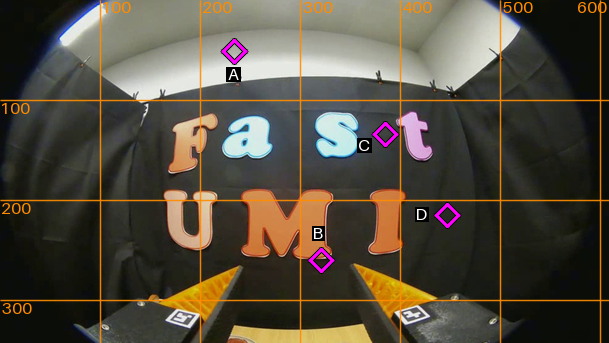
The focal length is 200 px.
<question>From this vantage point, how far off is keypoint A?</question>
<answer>138.0 centimeters</answer>
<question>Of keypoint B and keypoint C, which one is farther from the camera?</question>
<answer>keypoint C</answer>
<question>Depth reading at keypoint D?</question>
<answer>74.6 centimeters</answer>
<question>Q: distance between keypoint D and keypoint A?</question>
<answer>198.2 centimeters</answer>
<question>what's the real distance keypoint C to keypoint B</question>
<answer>66.4 centimeters</answer>
